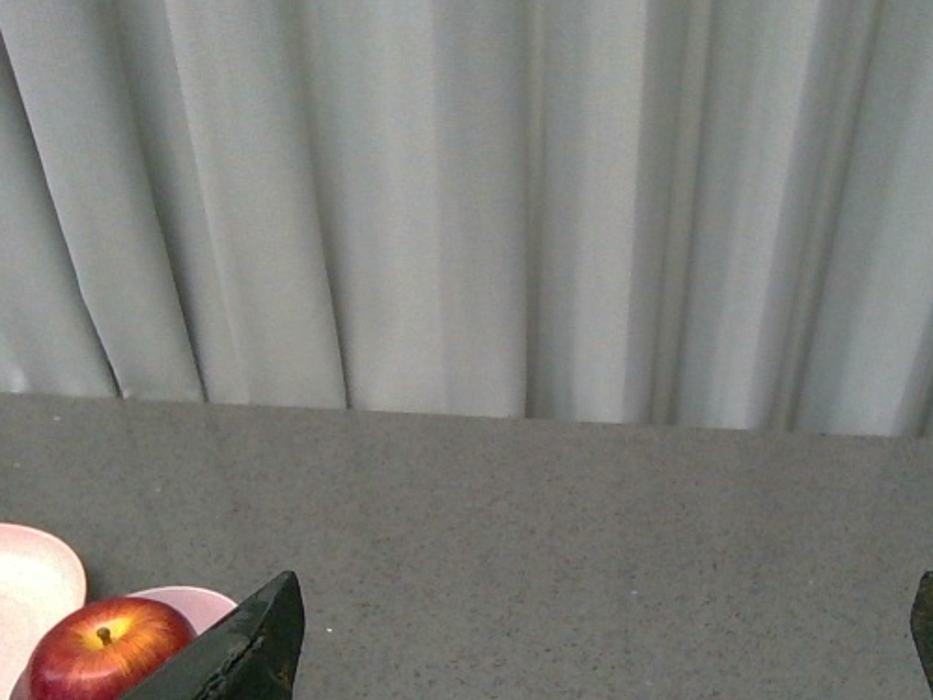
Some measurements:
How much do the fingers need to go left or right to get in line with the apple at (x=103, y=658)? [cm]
21.6 centimetres to the left, approximately.
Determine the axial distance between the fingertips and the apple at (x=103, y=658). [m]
0.175 metres forward.
